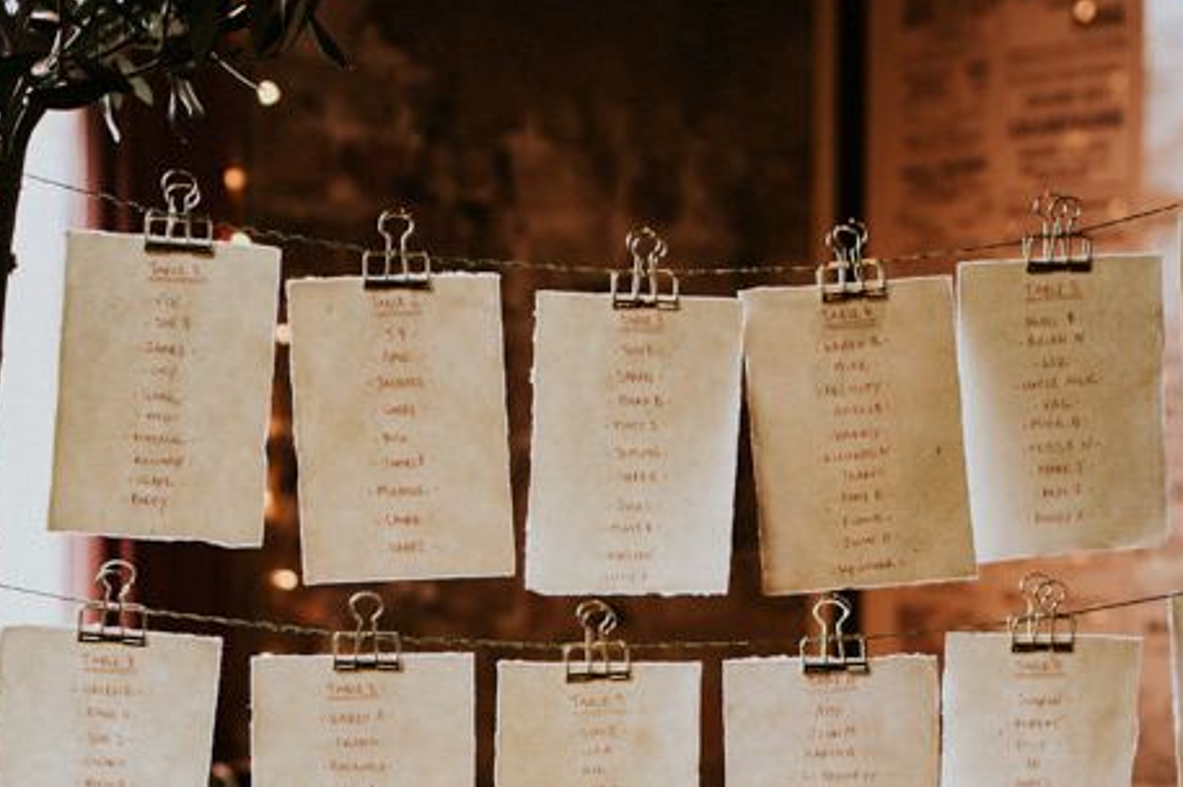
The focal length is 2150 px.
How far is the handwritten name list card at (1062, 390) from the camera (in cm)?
137.8
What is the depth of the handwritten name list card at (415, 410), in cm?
132.8
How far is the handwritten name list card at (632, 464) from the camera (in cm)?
135.9
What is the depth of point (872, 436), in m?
1.370
